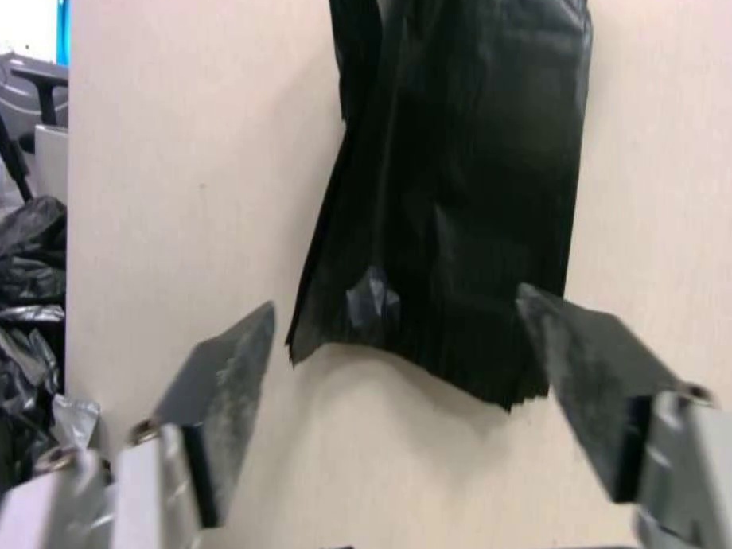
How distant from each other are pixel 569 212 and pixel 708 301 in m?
0.17

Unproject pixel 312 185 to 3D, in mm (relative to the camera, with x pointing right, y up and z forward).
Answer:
(-71, 88, 512)

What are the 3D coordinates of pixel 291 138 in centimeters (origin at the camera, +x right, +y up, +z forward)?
(-9.8, 13.4, 51.2)

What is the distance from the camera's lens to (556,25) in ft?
1.18

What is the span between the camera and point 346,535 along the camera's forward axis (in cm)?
57.1

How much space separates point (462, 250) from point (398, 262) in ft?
0.24

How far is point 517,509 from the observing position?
485mm

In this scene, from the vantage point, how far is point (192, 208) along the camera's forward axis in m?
0.58

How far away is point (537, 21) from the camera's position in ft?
1.19

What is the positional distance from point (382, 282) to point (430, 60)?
0.19 m

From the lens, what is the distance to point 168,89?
56.4 centimetres

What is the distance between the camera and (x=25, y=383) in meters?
0.58

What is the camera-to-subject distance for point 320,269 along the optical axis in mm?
426

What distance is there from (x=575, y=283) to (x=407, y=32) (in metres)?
0.27

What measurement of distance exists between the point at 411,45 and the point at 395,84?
0.107 ft

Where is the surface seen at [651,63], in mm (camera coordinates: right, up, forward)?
(284, 158, 381)

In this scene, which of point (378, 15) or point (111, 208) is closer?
point (378, 15)

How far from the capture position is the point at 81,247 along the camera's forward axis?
2.158ft

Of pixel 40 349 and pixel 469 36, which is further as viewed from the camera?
pixel 40 349

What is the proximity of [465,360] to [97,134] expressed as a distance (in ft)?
2.02
